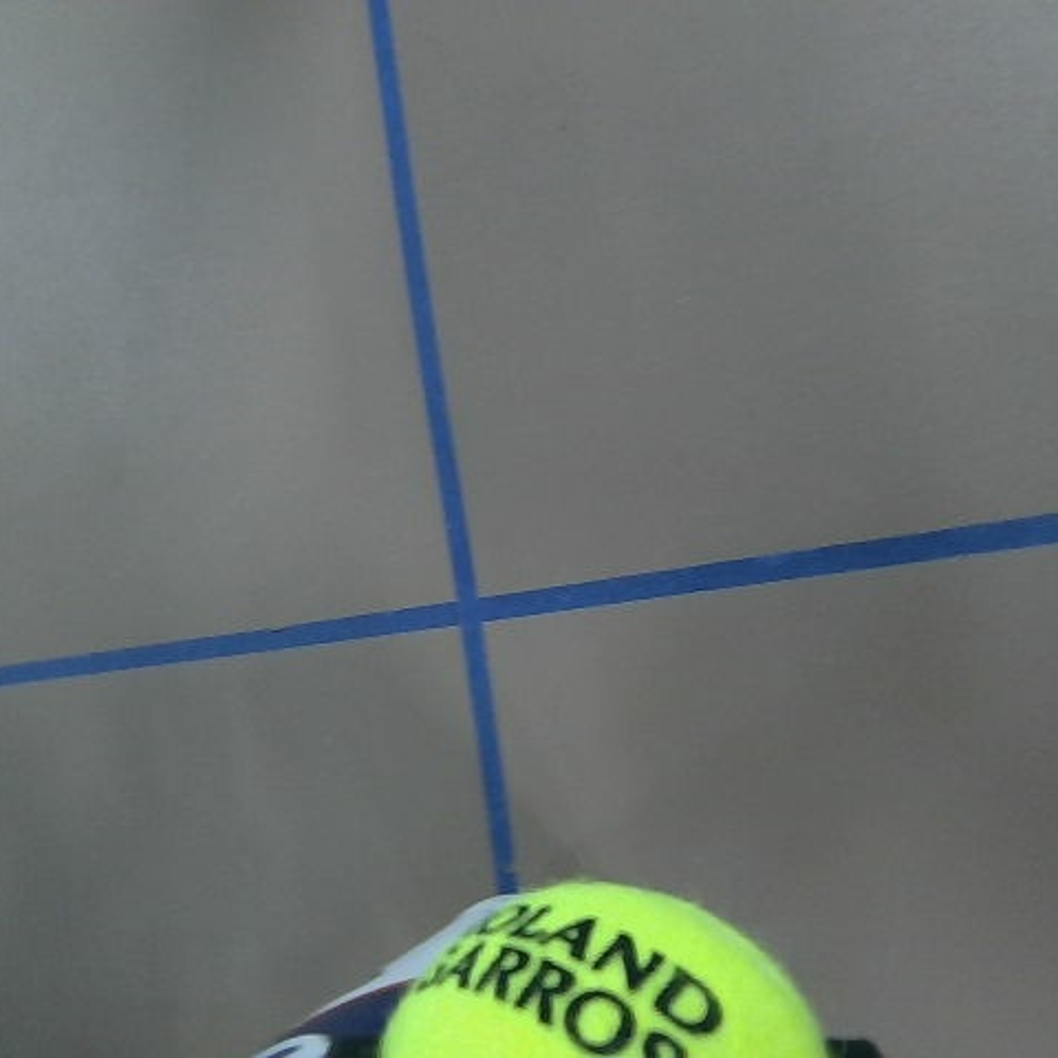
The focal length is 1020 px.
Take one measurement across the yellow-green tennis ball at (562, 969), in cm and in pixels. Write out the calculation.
True size ≈ 4.7 cm
Opposite edges: (428, 969), (783, 969)
Size in pixels = 783 - 428 = 355 px
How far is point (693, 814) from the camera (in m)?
0.379
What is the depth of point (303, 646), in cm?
44.9
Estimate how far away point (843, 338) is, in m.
0.363
